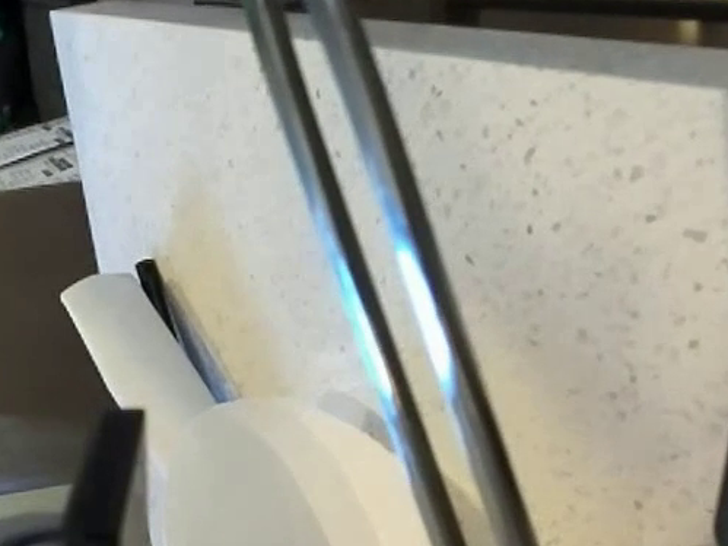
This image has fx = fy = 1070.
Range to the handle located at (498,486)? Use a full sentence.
The handle located at (498,486) appears at a camera distance of 16.6 cm.
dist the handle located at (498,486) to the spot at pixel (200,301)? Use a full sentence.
The direct distance between the handle located at (498,486) and the spot at pixel (200,301) works out to 38.7 cm.
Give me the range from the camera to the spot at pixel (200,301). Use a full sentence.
From where the picture was taken, the spot at pixel (200,301) is about 53.9 cm away.
